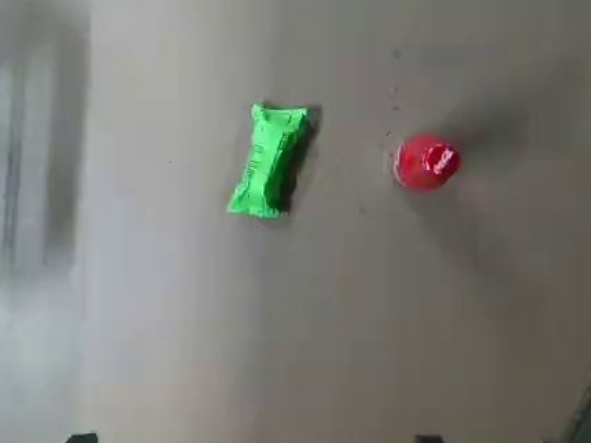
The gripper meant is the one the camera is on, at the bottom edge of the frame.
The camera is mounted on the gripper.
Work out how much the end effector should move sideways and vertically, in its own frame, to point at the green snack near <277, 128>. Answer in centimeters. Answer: 0.6 centimeters to the left, 13.9 centimeters up.
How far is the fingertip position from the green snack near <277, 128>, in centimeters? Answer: 43.6 centimeters.
